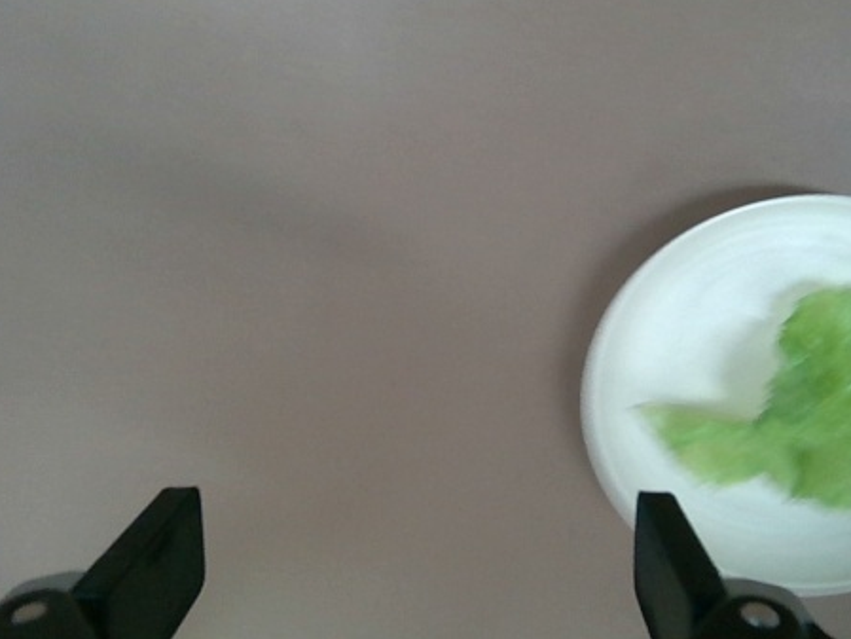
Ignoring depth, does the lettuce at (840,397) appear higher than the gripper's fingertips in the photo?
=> Yes.
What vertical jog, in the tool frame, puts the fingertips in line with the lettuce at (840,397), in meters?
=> Down by 0.036m.
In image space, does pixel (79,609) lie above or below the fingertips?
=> Below.
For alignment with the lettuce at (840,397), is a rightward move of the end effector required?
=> Yes.
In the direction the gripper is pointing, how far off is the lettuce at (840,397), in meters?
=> ~0.233m.
